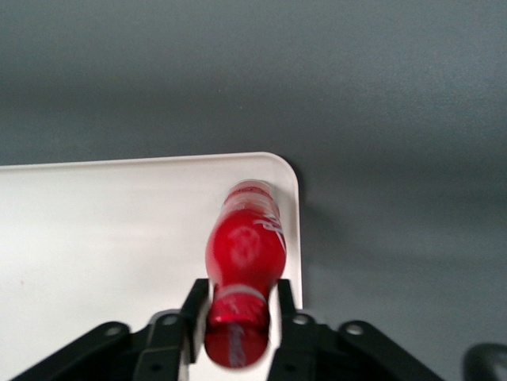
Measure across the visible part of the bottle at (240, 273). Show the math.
Real size ≈ 3.8 cm
Edges: (208, 273), (281, 274)
Size in the image = √((281 − 208)² + (274 − 273)²) = 73 px
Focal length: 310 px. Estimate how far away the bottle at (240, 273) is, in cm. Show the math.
Distance from the camera = focal length × real size / size in the image = 310 × 3.8 / 73 = 16.1 cm
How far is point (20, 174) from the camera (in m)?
0.31
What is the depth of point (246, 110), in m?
0.29
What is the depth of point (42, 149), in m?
0.31
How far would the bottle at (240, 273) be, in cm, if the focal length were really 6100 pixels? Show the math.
Distance from the camera = focal length × real size / size in the image = 6100 × 3.8 / 73 = 317.5 cm
